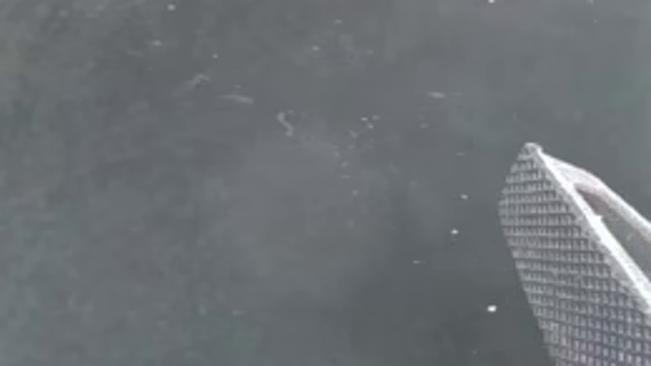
Q: Checking: how far is the spot at pixel (x=444, y=78) from the spot at pixel (x=41, y=166) in cm?
A: Roughly 19.5 cm
Q: Checking: how far is the spot at pixel (x=316, y=43) from the spot at pixel (x=429, y=136) in cm?
A: Roughly 6.8 cm
Q: Checking: how far is the spot at pixel (x=607, y=88) from the spot at pixel (x=371, y=196) in cm?
A: Roughly 13.7 cm
Q: Need depth of the spot at pixel (x=429, y=136) from the camera. Use cm.
A: Roughly 39.6 cm
